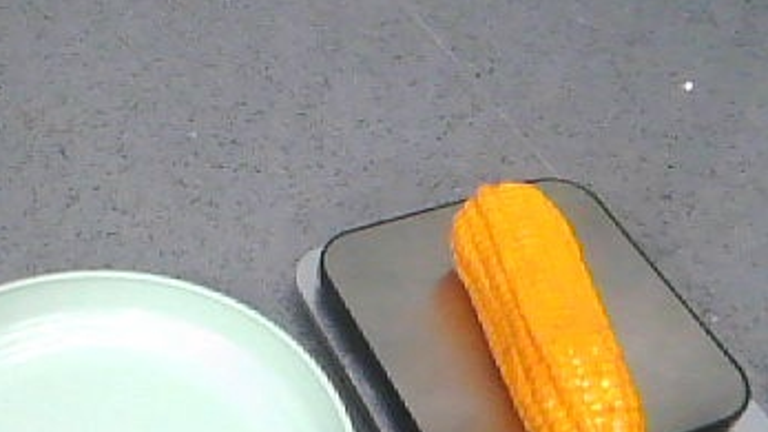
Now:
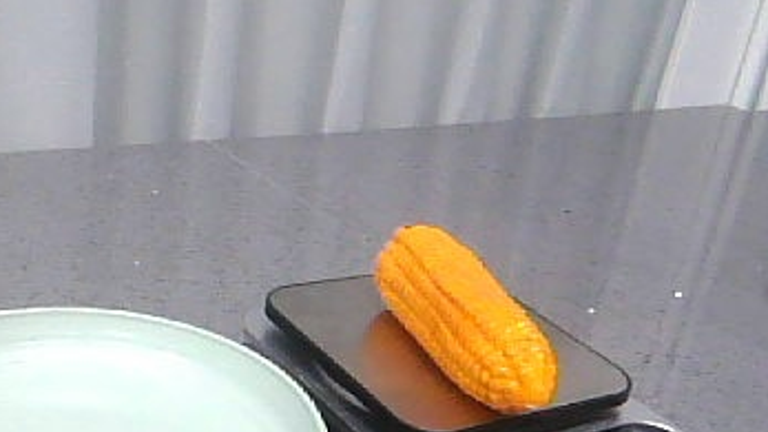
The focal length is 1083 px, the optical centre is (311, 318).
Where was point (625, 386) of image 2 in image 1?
[741, 402]
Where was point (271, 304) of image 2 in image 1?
[323, 264]
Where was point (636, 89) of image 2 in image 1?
out of view
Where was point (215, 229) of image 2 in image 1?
[292, 65]
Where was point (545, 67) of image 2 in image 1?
out of view
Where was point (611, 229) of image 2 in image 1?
out of view
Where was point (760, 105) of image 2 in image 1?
out of view
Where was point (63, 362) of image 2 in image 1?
[85, 338]
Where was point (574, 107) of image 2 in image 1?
out of view
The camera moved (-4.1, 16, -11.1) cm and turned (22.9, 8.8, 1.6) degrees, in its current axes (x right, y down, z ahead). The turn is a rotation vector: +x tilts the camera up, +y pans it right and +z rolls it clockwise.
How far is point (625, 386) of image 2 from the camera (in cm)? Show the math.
In image 1: (741, 402)
Lens distortion: small
Without the rotation = (741, 402) rotated by (-22.9, -8.8, -1.6) degrees = (602, 850)
Disparity in y = 850 - 386 = 464 px
Pixels from centre = 850 - 318 = 532 px
Depth = (focal length * move down - pixels from centre * move ahead) / disparity = (1083 * 16 - 532 * (-11.1)) / 464 = (17328 - (-5905.2)) / 464 = 23233.2 / 464 = 50.1 cm
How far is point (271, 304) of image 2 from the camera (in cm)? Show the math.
In image 1: (323, 264)
Lens distortion: small
Without the rotation = (323, 264) rotated by (-22.9, -8.8, -1.6) degrees = (154, 718)
Disparity in y = 718 - 304 = 414 px
Pixels from centre = 718 - 318 = 400 px
Depth = (focal length * move down - pixels from centre * move ahead) / disparity = (1083 * 16 - 400 * (-11.1)) / 414 = (17328 - (-4440)) / 414 = 21768 / 414 = 52.6 cm
